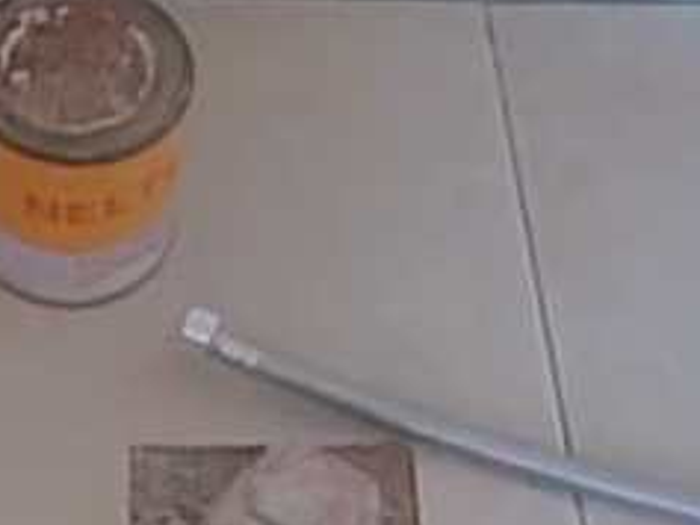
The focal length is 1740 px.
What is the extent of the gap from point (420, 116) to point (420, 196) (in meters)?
0.035

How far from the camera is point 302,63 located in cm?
69.6

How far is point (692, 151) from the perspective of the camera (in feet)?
2.322

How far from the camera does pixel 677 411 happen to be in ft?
2.135

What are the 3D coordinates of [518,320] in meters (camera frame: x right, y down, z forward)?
(0.061, 0.021, 0.660)

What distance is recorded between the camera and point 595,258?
2.231 ft

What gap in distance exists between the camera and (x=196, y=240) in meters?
0.656

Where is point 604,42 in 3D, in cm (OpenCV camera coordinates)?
(10.3, -9.0, 73.0)

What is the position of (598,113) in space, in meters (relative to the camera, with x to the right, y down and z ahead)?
(0.097, -0.060, 0.712)

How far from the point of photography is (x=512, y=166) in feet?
2.269

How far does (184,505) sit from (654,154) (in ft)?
0.769

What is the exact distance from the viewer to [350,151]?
2.229 feet

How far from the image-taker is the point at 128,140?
575 millimetres

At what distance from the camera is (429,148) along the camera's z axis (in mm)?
686

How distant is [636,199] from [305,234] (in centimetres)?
13.0

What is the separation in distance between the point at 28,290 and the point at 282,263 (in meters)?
0.096
